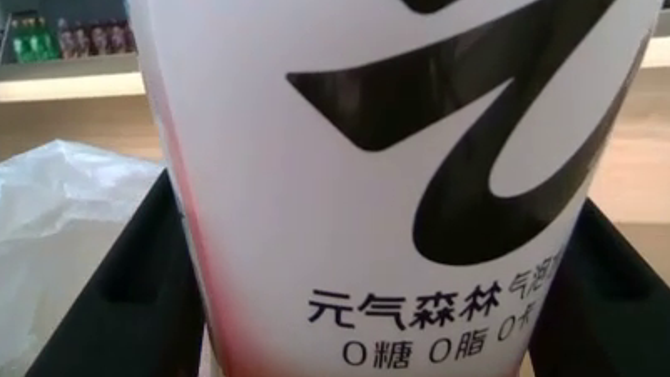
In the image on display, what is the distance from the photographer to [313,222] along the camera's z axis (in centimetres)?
6.2

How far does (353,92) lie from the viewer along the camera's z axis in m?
0.05

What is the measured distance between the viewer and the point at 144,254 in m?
0.09

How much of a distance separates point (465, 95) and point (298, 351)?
42mm

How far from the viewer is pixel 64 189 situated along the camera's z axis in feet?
1.06

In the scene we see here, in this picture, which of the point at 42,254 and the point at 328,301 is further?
the point at 42,254

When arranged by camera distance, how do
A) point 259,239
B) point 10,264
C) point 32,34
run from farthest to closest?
point 32,34 → point 10,264 → point 259,239

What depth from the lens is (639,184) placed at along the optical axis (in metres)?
0.46

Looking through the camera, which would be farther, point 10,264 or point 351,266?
point 10,264

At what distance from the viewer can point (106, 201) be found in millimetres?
338

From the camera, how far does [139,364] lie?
70mm

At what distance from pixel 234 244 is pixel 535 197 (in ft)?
0.12

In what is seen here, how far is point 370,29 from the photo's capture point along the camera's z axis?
0.05 m

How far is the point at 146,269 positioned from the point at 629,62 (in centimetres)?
7.3

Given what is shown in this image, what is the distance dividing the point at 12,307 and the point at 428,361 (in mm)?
341

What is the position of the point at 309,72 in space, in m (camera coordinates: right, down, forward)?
(-0.002, -0.011, 0.052)

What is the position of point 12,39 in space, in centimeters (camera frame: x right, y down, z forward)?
(-110.2, -51.1, 180.2)

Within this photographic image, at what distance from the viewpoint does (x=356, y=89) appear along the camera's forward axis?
5.2cm

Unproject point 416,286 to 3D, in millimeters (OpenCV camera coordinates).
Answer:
(10, 12, 68)

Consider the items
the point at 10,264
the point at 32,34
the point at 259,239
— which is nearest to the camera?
the point at 259,239

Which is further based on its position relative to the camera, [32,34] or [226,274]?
[32,34]

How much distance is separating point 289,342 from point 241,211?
22 millimetres
